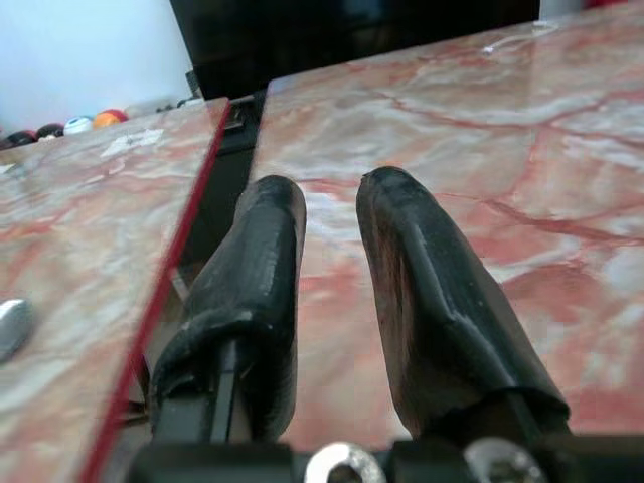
Which of point 592,46 and point 383,132 is at the greater distance from the camera?
Point 592,46
What is the Euclidean distance between point 383,132 and point 592,46, in mm?
359 mm
What is the distance between the camera and point 317,316, in mm?
227 mm
distance from camera to point 511,262, in mm?
237 mm
what is distance of point 132,372 to the camera
(Unit: mm)
255 mm
